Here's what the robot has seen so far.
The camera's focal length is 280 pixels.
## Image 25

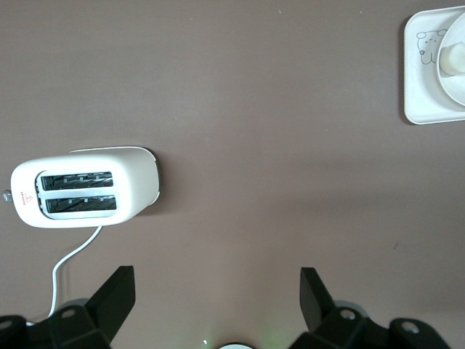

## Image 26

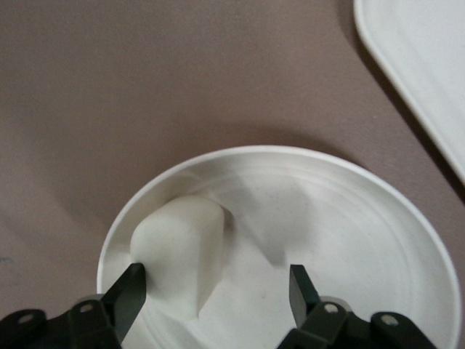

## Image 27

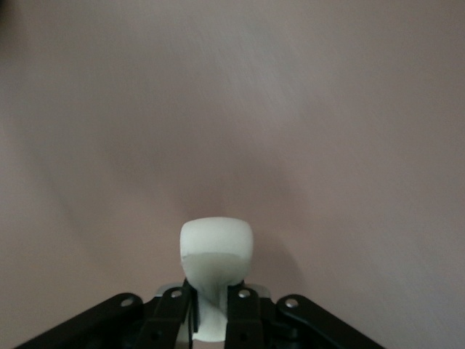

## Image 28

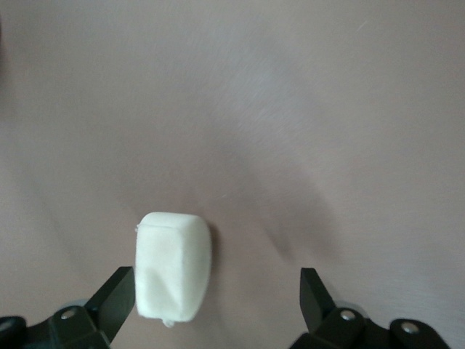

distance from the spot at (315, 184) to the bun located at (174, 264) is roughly 96 mm
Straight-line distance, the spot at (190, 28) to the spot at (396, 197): 176 mm.
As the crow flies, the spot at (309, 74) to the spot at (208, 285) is 152 mm.
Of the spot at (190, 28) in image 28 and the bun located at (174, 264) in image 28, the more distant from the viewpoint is the spot at (190, 28) in image 28.
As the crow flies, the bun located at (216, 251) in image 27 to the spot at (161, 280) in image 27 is 112 mm.
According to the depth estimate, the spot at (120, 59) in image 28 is 216 mm from the camera.
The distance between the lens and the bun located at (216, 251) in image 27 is 131 mm.
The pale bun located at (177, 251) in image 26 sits 136 mm from the camera.
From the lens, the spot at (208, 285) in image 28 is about 190 mm away.
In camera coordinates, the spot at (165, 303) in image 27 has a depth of 114 mm.
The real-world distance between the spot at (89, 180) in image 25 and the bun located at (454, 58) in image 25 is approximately 731 mm.
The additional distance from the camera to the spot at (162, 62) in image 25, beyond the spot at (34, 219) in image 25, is 100 mm.
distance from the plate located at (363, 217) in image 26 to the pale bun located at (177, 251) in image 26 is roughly 103 mm
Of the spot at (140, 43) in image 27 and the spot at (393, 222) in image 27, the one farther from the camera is the spot at (140, 43) in image 27.
